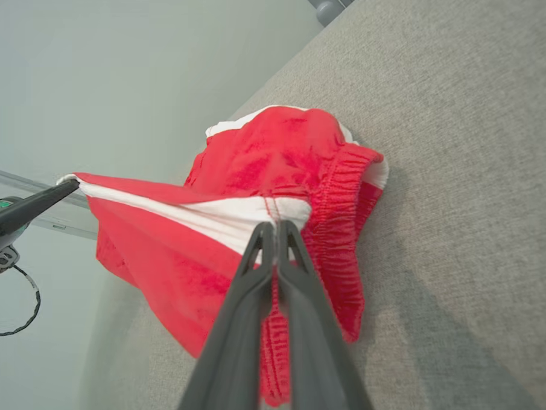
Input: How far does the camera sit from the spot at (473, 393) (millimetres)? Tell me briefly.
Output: Relative to the camera, the spot at (473, 393) sits at a depth of 106 mm.
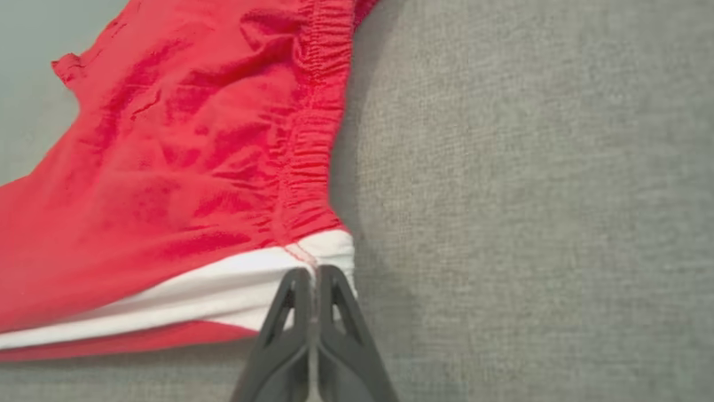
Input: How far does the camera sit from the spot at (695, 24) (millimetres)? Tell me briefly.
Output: Relative to the camera, the spot at (695, 24) sits at a depth of 151 mm.
